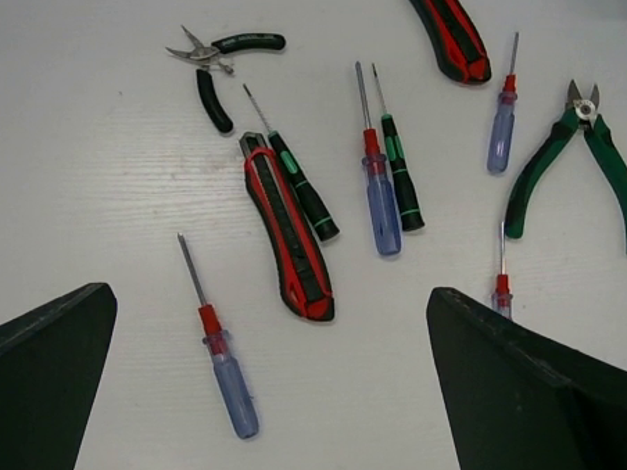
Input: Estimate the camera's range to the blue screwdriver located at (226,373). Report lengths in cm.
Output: Approximately 40.1 cm.
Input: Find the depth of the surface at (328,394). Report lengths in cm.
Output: Around 41.8 cm.
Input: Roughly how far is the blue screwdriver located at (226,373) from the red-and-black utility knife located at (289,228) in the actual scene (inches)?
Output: They're about 4.7 in apart.
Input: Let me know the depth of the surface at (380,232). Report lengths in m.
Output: Somewhere near 0.432 m.
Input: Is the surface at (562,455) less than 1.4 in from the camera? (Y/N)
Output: N
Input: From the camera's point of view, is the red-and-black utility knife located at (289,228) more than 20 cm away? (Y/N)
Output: Y
